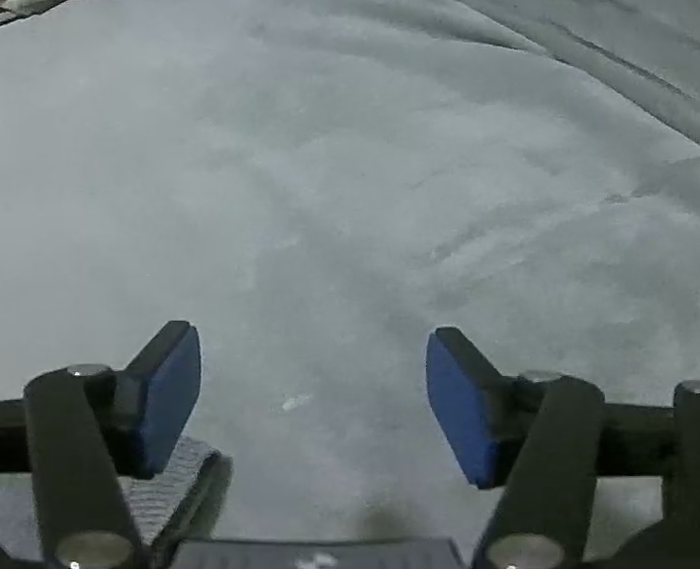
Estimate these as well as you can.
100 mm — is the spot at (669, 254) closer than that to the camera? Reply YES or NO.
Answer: NO.
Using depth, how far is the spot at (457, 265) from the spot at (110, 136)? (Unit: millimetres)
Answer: 236 mm.
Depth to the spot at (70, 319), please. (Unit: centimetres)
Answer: 27.6 cm.
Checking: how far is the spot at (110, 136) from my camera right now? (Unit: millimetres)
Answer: 392 mm.
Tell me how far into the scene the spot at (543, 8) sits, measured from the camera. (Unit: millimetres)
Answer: 338 mm.
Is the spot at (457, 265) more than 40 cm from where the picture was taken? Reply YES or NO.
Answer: NO.
